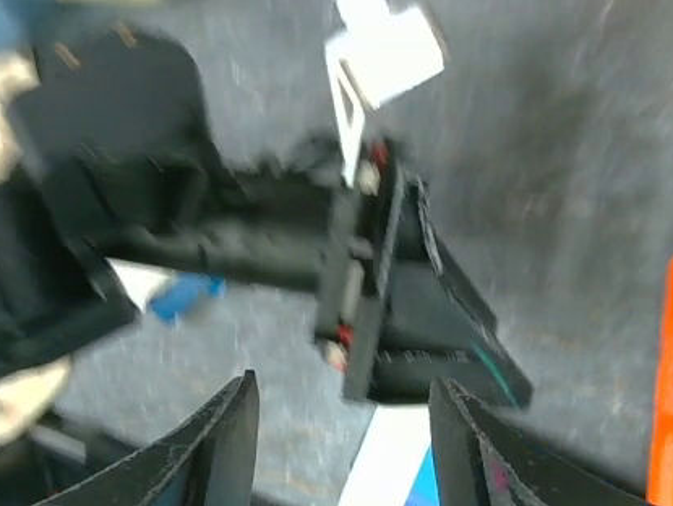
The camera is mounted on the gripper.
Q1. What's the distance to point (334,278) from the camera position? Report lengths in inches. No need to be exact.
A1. About 11 inches

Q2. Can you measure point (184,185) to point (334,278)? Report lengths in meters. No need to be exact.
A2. About 0.07 meters

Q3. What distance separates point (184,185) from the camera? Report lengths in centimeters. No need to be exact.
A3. About 25 centimeters

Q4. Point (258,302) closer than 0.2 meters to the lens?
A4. No

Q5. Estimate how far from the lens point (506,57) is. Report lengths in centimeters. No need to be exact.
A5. About 42 centimeters

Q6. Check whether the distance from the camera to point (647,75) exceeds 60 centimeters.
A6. No

